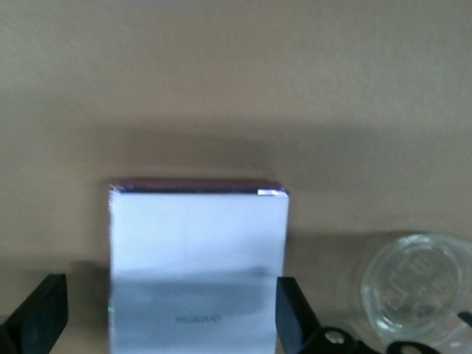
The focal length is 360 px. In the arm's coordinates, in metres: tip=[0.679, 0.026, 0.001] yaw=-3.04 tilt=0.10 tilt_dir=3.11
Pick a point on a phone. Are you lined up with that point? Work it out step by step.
Phone: at (196, 275)
Where the gripper would land: (174, 285)
Offset right in the picture ≈ 0.009 m
Offset up in the picture ≈ 0.009 m
Picture right, in the arm's axes = (cos(yaw), sin(yaw)) = (cos(-3.04), sin(-3.04)) = (-0.995, -0.101)
Picture up, in the arm's axes = (-sin(yaw), cos(yaw)) = (0.101, -0.995)
Move = offset right × picture right + offset up × picture up = 0.009 × (-0.995, -0.101) + 0.009 × (0.101, -0.995) = (-0.008, -0.010) m
New position = tip + move = (0.679, 0.026) + (-0.008, -0.010) = (0.671, 0.016) m
Length of the move = √((-0.008)² + (-0.010)²) = 0.013 m
Lined up (within 0.02 m)? 0.013 < 0.02, so yes
